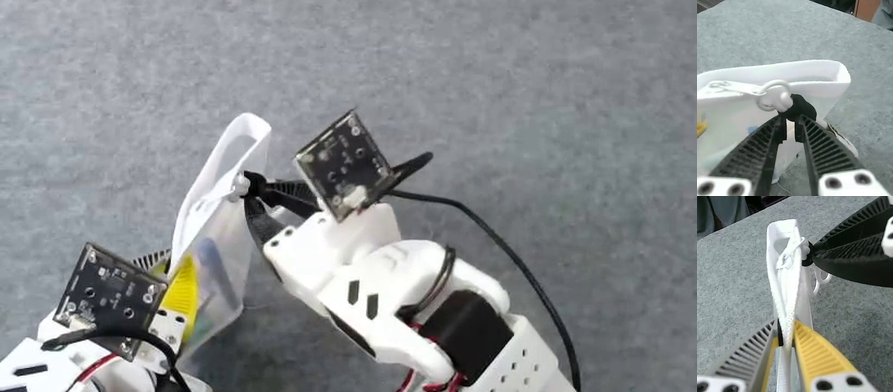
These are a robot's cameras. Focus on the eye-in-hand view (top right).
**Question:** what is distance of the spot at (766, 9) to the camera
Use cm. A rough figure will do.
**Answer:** Somewhere near 54 cm.

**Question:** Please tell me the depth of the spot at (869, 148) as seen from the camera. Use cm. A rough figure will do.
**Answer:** Its depth is about 29 cm.

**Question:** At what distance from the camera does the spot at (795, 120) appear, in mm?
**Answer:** 130 mm or so.

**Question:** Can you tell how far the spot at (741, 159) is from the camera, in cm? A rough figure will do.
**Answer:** 9 cm, roughly.

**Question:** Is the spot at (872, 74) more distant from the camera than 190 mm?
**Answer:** Yes.

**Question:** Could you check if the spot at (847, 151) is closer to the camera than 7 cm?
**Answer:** No.

